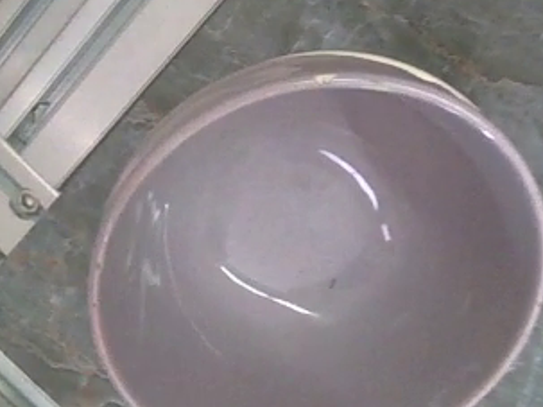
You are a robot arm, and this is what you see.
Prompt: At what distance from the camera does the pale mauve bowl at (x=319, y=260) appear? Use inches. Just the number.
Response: 9.4

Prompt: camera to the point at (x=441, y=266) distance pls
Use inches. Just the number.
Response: 8.4

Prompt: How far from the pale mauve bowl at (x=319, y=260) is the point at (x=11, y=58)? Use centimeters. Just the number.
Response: 16.4

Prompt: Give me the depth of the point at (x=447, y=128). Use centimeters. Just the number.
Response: 17.4

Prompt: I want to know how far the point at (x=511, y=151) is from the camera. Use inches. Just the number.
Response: 6.1

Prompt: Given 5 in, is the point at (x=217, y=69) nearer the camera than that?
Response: no

